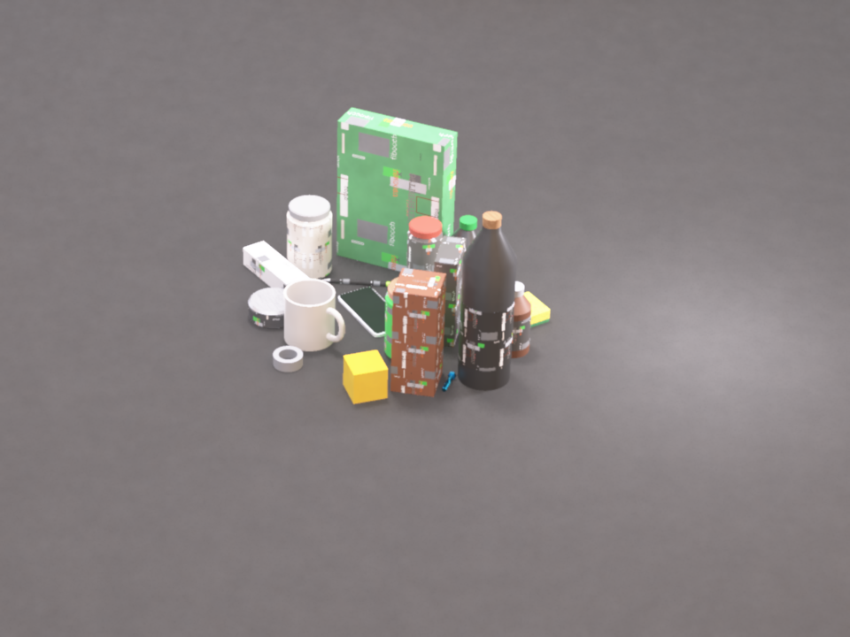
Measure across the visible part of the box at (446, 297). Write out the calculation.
Actual span ~ 16.9 cm
Edges: (443, 335), (451, 236)
Span in pixels = sqrt((451 - 443)**2 + (335 - 236)**2) = 99 px
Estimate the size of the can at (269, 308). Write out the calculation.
Actual span ~ 6.1 cm
Edges: (248, 308), (283, 308)
Span in pixels = 283 - 248 = 35 px
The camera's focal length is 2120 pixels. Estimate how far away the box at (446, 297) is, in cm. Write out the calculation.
Distance = focal length * actual span / span in pixels = 2120 * 16.9 / 99 = 361.9 cm
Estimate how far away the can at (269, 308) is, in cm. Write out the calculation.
Distance = focal length * actual span / span in pixels = 2120 * 6.1 / 35 = 369.5 cm
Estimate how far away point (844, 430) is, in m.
3.45
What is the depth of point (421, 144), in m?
3.66
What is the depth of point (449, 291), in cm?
355.9
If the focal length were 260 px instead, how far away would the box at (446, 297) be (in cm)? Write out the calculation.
Distance = focal length * actual span / span in pixels = 260 * 16.9 / 99 = 44.4 cm
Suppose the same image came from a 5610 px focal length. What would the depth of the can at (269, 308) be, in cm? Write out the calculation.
Distance = focal length * actual span / span in pixels = 5610 * 6.1 / 35 = 977.7 cm
